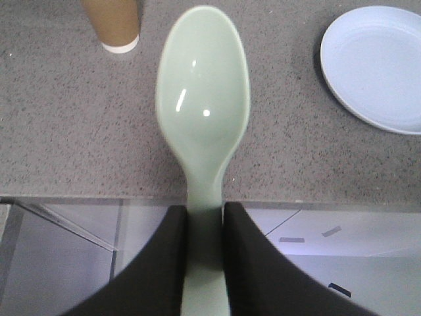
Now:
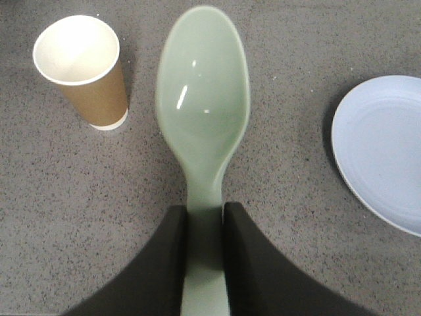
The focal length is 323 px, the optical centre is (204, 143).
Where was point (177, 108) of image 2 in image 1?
moved
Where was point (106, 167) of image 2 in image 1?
[120, 82]
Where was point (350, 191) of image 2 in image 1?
[336, 103]
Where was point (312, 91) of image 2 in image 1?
[304, 23]
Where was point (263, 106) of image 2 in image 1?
[260, 35]
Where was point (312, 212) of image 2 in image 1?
[302, 119]
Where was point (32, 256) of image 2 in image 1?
[57, 150]
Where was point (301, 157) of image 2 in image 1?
[294, 76]
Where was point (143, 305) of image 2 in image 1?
on the gripper
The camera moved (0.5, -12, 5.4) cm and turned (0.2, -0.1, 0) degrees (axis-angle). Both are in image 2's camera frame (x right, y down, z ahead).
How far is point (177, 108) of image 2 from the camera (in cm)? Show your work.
In image 1: it moved, so can't triangulate
Depth ~ 13.0 cm
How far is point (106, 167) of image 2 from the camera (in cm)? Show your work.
In image 1: (120, 82)
Lens distortion: small
Corrected for the turn = (120, 82) rotated by (-0.2, 0.1, 0) degrees = (121, 83)
Parallax in y = 83 - 167 = -84 px
Pixels from centre = 83 - 143 = -60 px
Depth = (focal length * move down - pixels from centre * move ahead) / parallax = (323 * (-12) - (-60) * 5.4) / (-84) = (-3876 - (-324)) / (-84) = -3552 / (-84) = 42.3 cm
